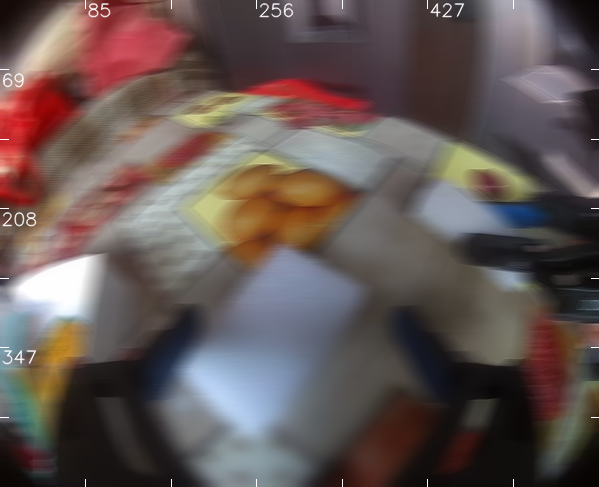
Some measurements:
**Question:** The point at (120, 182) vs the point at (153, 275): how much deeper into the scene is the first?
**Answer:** The point at (120, 182) sits 0.092 m further back.

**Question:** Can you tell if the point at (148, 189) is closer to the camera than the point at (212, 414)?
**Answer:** No

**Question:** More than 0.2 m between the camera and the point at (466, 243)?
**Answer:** No

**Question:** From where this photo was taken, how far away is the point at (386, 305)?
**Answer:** The point at (386, 305) sits about 0.117 m away.

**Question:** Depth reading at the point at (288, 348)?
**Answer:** Looks like 0.093 m.

